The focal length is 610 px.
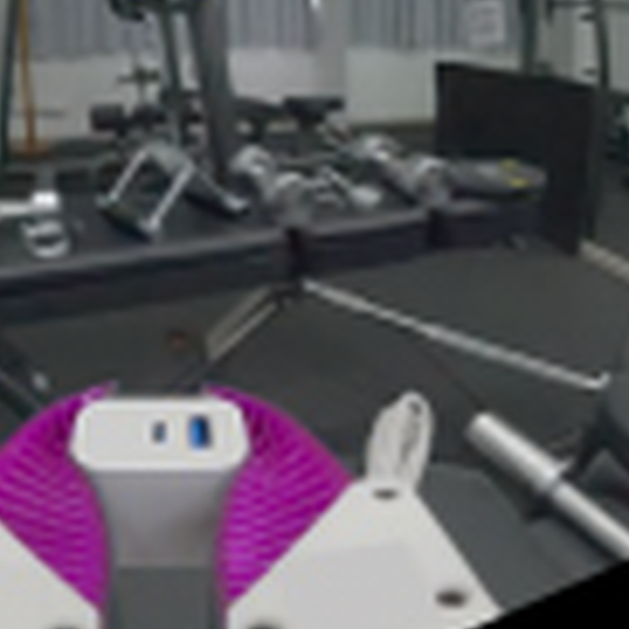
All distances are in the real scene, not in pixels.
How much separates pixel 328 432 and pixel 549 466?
34.98 inches

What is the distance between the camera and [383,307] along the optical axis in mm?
2007

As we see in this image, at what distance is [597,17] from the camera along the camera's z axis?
415.7 centimetres

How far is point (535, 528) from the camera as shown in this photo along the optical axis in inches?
21.16

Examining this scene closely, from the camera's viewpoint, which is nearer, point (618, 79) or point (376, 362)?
point (376, 362)

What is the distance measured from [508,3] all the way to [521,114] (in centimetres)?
304.3

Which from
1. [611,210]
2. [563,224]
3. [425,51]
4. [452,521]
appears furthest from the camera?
[425,51]

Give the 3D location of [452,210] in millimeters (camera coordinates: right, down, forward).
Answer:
(224, -153, 941)

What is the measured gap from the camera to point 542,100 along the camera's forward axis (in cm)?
235.2

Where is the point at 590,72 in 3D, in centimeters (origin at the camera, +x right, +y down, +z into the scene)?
(259.3, -190.0, 469.1)

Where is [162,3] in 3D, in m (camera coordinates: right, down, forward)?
(-0.506, -1.082, 1.867)

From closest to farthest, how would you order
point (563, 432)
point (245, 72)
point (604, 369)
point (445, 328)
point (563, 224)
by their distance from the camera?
point (563, 432) → point (604, 369) → point (445, 328) → point (563, 224) → point (245, 72)

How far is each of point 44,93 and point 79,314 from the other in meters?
3.83

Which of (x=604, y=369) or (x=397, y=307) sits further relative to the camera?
(x=397, y=307)

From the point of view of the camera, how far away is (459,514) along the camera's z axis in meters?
0.47

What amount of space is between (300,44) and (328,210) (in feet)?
12.81

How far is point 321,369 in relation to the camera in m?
1.66

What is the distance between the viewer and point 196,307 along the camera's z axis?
6.302 feet

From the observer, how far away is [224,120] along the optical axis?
2110 mm

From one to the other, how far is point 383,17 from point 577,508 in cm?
466.9

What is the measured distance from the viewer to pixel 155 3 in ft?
6.08

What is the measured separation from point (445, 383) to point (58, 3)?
12.253 feet
